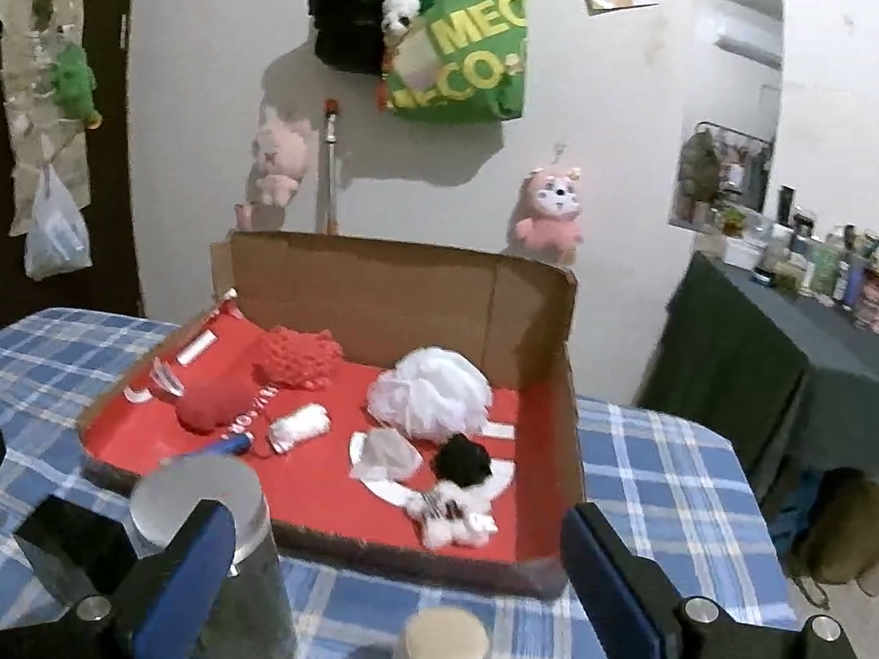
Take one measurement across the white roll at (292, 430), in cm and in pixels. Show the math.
Physical size ≈ 5.5 cm
Endpoints: (269, 442), (328, 413)
Apparent size = √((328 - 269)² + (442 - 413)²) = 66 px
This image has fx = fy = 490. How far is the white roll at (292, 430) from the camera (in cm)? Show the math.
Distance = focal length · physical size / apparent size = 490 · 5.5 / 66 = 40.8 cm
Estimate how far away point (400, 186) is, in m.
1.28
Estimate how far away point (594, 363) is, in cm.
138.4
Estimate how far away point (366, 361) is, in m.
0.52
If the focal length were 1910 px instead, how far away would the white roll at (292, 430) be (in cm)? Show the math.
Distance = focal length · physical size / apparent size = 1910 · 5.5 / 66 = 159.2 cm
